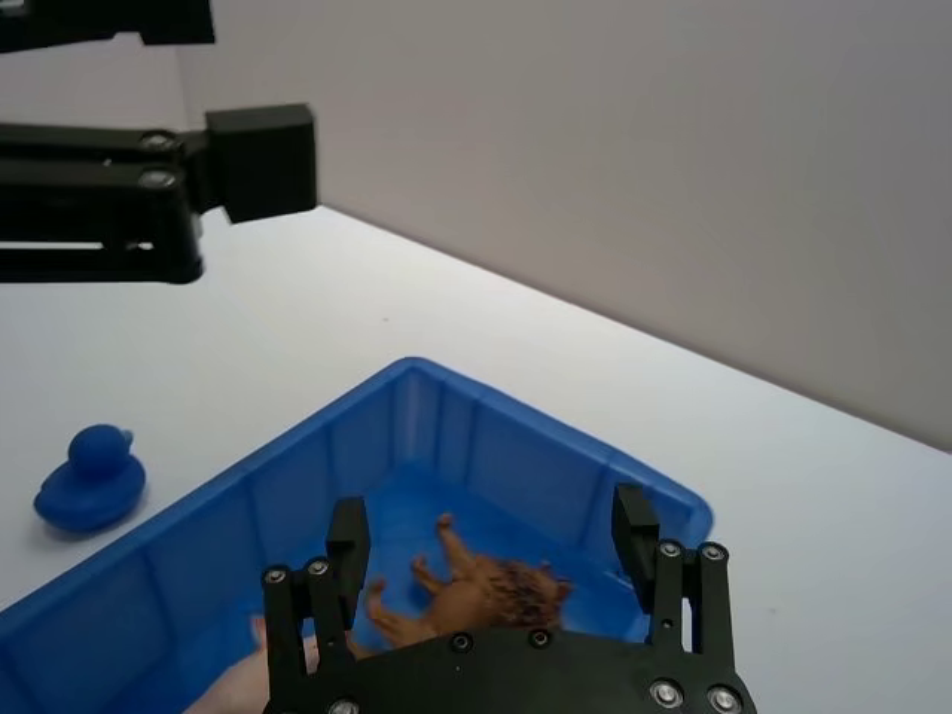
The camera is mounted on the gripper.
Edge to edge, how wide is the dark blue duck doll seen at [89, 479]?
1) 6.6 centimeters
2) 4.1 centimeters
2
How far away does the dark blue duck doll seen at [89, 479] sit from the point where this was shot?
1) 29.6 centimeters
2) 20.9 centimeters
1
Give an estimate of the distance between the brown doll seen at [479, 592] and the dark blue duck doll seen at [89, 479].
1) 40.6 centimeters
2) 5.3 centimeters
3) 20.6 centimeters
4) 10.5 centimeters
3
